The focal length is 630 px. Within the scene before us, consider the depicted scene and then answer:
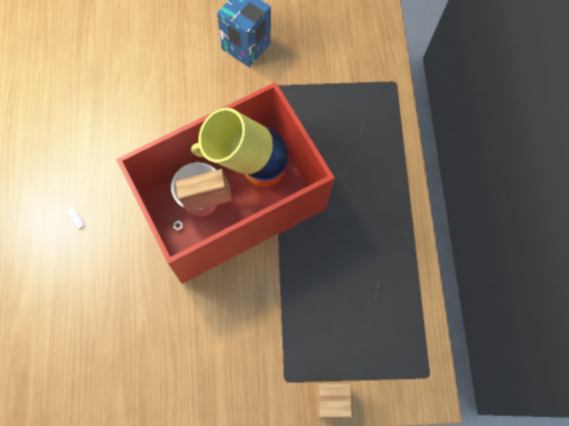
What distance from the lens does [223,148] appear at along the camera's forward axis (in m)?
1.075

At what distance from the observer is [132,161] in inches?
41.29

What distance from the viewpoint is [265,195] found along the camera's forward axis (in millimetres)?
1190

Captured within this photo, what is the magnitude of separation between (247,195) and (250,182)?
0.027 m

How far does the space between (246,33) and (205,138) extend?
253mm

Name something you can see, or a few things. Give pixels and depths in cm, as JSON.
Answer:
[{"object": "cube", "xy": [333, 401], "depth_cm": 103.9}, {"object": "mug", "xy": [227, 139], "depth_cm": 107.8}, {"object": "block", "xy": [203, 191], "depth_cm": 104.0}, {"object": "box", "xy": [245, 27], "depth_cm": 115.3}]

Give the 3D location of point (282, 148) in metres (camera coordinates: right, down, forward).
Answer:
(-0.003, -0.116, 1.123)

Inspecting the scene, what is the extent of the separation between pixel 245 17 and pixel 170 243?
1.452 feet

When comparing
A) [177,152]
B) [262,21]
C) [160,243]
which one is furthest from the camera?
[262,21]

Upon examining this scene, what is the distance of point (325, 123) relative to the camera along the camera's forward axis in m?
1.241

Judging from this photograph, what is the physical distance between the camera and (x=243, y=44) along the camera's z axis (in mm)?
1202

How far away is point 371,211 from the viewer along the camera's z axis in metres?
1.190

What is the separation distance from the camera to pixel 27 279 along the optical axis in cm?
113.5

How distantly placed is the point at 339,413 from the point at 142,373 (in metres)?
0.342

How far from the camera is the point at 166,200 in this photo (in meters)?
1.182

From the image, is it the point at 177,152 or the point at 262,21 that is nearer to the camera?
the point at 177,152

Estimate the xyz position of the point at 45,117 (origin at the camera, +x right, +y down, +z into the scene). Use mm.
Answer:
(-476, -191, 1230)

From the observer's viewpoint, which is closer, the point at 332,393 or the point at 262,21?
the point at 332,393
